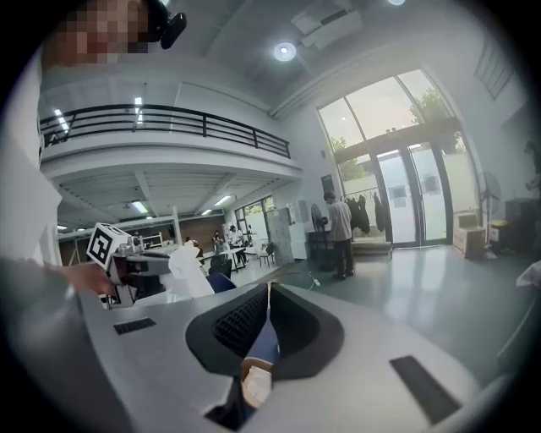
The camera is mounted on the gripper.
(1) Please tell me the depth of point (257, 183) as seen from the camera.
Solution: 4.29 meters or so.
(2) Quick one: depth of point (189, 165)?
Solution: Somewhere near 1.79 meters.
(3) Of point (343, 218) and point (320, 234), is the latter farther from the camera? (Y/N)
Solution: Y
